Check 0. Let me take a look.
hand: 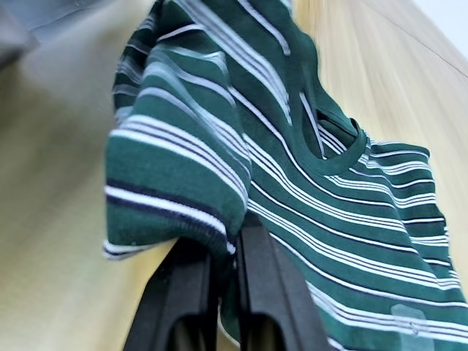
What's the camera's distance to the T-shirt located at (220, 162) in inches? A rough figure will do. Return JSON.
{"answer_in": 3}
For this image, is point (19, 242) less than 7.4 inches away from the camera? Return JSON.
{"answer": true}
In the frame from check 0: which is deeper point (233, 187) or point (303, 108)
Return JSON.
{"answer": "point (303, 108)"}
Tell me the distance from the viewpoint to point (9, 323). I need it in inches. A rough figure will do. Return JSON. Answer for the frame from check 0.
{"answer_in": 3}
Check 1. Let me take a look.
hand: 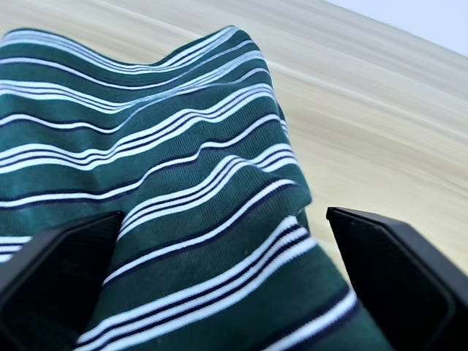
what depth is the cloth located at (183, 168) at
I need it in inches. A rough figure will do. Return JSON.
{"answer_in": 4}
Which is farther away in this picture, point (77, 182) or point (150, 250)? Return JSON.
{"answer": "point (77, 182)"}
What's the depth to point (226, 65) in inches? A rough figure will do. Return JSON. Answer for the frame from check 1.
{"answer_in": 6}
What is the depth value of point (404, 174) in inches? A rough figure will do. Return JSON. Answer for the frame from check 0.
{"answer_in": 8}
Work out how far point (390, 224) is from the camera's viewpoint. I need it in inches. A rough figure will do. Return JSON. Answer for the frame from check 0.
{"answer_in": 6}
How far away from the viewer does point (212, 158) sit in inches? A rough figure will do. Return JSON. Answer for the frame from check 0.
{"answer_in": 3}
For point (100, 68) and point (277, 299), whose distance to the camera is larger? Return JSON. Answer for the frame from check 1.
{"answer": "point (100, 68)"}
